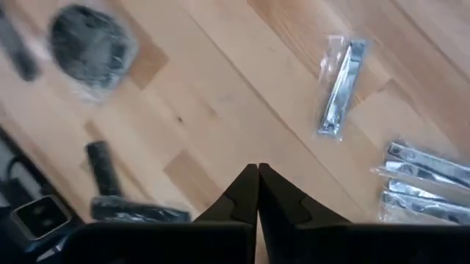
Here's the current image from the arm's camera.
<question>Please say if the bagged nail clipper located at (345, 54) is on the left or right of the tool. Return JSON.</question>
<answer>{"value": "right"}</answer>
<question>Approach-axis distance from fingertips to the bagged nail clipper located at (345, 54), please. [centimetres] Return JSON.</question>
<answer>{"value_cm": 10.7}</answer>
